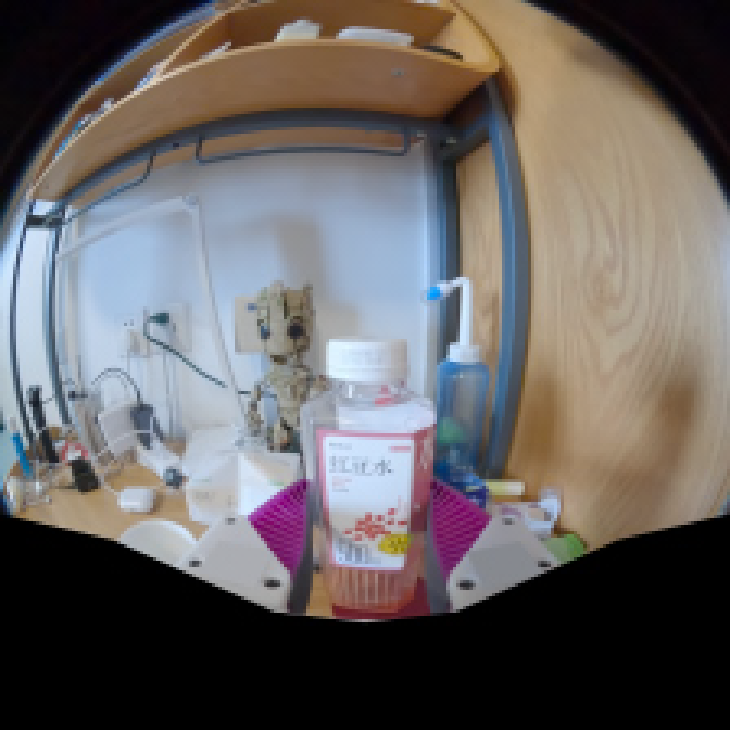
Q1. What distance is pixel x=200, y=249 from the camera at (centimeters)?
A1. That's 31.8 centimeters.

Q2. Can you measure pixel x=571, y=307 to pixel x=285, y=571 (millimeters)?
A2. Around 292 millimeters.

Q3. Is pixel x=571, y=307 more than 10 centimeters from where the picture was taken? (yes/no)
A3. yes

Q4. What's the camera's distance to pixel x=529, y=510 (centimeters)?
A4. 24.3 centimeters, roughly.

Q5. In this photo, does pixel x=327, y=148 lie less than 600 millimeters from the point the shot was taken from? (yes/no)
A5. yes

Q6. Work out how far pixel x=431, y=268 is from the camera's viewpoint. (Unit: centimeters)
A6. Looks like 44.1 centimeters.

